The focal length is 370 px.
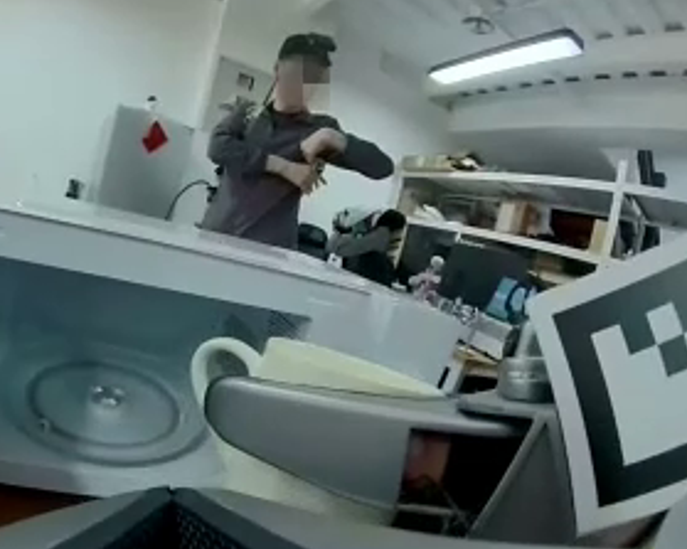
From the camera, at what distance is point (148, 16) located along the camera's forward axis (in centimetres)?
223.5

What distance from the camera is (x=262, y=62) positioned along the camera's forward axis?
8.742ft

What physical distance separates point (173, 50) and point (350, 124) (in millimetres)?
1612

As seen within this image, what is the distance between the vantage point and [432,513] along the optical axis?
11.8cm

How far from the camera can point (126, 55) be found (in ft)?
7.178

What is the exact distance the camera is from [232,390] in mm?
135

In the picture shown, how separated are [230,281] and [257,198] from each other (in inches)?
43.73

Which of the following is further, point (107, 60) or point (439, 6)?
point (439, 6)

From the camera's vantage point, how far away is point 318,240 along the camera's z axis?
296.5 cm

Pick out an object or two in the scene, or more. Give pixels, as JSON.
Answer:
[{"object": "glass turntable", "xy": [102, 404]}, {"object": "cup", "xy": [326, 375]}]

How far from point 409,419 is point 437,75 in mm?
3219

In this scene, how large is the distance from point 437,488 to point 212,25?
330.1 centimetres

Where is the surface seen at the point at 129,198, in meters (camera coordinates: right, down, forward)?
(-1.218, -0.483, 1.919)

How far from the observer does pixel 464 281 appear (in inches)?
100.88

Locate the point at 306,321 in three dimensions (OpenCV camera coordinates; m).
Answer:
(-0.030, 0.039, 0.318)

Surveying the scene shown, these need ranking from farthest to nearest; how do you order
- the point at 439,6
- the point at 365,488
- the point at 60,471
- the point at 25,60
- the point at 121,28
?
the point at 439,6, the point at 121,28, the point at 25,60, the point at 60,471, the point at 365,488

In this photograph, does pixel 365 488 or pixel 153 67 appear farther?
pixel 153 67

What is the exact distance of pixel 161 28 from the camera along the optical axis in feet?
7.572
